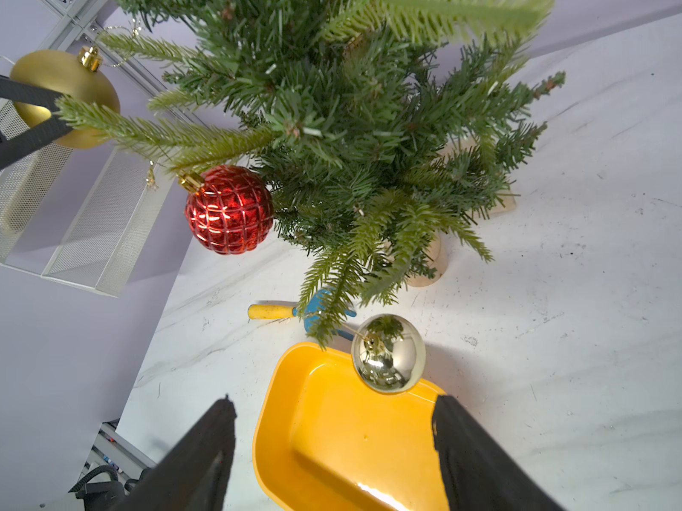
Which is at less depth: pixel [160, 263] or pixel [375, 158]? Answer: Pixel [375, 158]
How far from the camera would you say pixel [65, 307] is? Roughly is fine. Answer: About 57 centimetres
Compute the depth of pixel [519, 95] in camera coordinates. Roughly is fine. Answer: About 16 centimetres
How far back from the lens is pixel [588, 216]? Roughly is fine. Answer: About 35 centimetres
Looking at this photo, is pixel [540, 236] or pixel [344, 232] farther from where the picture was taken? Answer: Pixel [540, 236]
